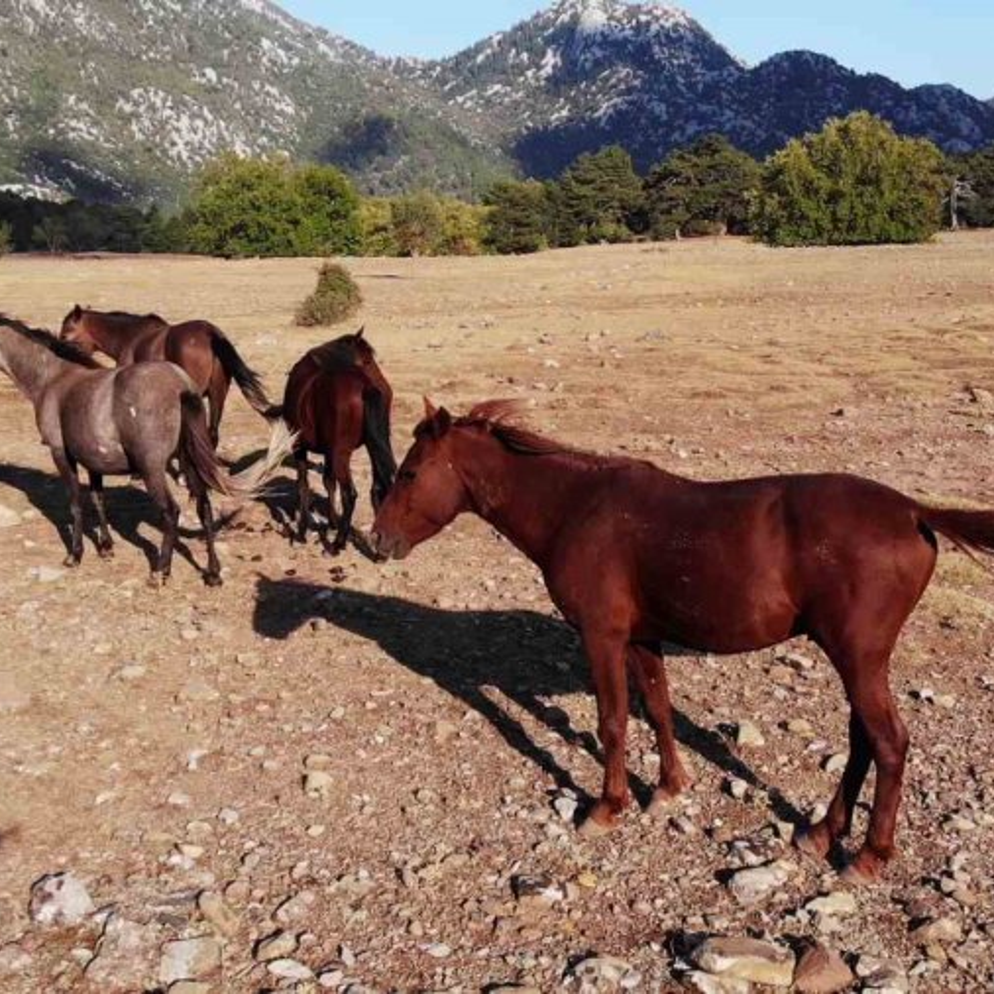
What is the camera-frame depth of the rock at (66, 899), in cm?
478.9
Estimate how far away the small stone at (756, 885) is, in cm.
486.3
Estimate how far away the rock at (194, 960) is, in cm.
441.4
